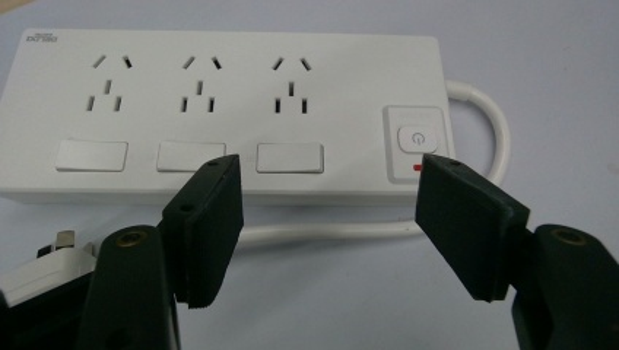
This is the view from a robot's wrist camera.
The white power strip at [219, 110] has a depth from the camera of 149 mm.
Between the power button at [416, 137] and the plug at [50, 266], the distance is 157 mm.
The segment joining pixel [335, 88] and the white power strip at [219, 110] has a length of 56 mm.
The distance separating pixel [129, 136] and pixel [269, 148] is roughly 64 mm.
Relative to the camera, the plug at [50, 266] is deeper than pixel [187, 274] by 48 mm.
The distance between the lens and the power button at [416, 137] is 144 mm.
